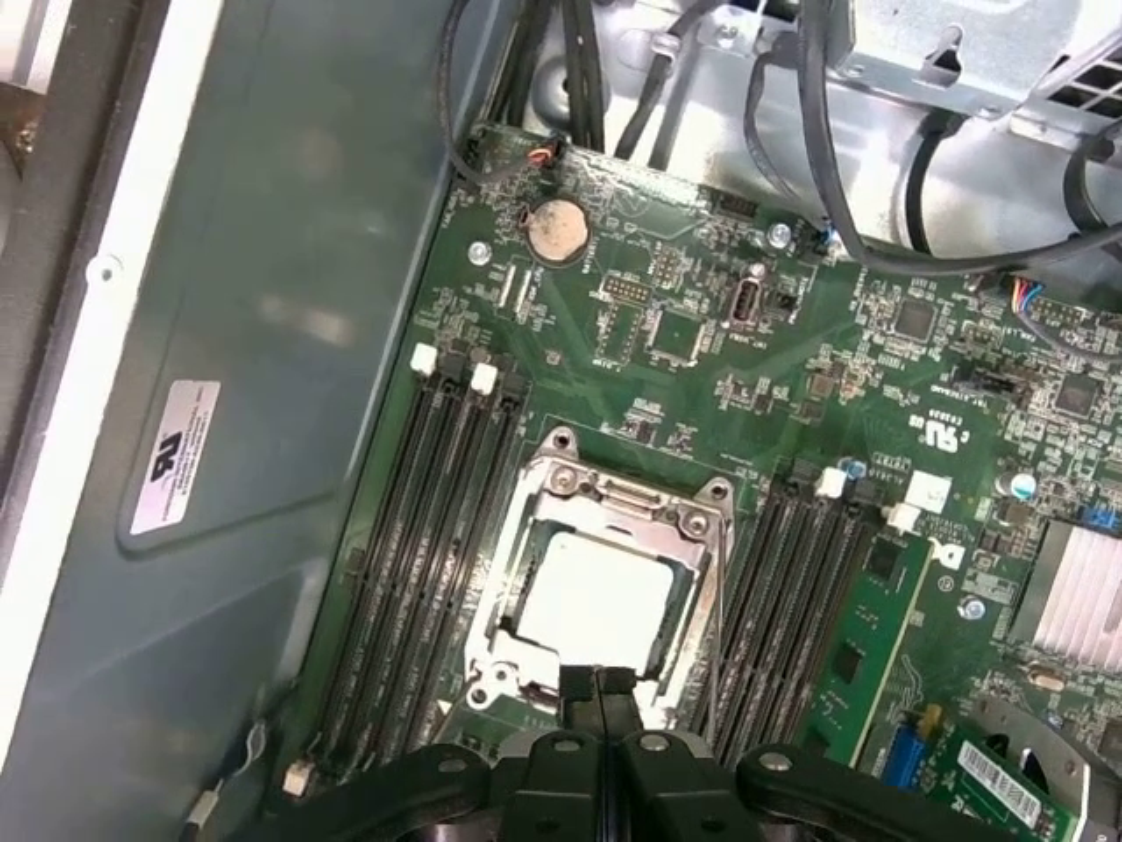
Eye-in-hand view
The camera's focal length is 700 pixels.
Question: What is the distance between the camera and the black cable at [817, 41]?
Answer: 16.3 cm

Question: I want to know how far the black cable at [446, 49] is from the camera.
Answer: 19.4 cm

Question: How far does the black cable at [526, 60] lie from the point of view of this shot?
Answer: 24.8 cm

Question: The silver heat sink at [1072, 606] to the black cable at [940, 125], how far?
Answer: 16.3 cm

